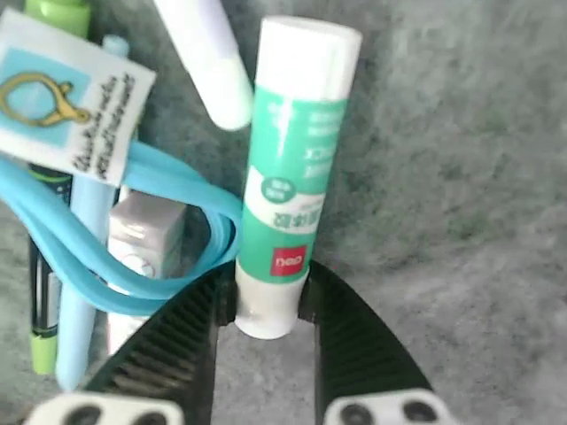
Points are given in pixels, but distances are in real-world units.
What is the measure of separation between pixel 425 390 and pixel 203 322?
0.05 m

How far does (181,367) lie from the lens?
8.5cm

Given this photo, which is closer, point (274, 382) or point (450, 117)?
point (450, 117)

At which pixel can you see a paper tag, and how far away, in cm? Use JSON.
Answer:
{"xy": [75, 101], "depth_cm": 8.1}

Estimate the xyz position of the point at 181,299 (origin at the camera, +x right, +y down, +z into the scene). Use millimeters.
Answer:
(-28, 22, 101)

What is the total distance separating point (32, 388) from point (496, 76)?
21.5 centimetres

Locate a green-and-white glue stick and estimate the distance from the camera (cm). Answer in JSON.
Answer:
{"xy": [288, 150], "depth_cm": 8.5}

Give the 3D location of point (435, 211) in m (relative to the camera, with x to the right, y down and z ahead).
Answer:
(0.039, 0.000, 0.110)

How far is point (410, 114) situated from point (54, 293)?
0.12 metres

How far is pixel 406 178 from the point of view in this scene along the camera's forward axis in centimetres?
10.6

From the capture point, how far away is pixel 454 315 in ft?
0.42

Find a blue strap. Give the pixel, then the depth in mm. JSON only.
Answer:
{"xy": [129, 281], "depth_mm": 100}

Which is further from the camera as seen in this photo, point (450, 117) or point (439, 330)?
point (439, 330)

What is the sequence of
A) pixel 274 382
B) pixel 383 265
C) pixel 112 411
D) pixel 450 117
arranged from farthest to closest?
pixel 274 382 > pixel 383 265 > pixel 450 117 > pixel 112 411

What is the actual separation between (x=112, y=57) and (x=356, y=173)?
6.3 centimetres

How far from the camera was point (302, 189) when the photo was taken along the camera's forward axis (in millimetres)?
90

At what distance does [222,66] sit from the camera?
86mm

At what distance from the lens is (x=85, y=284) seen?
95 millimetres

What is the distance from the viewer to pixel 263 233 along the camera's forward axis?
0.10 meters

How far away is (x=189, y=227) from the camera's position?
12.1cm
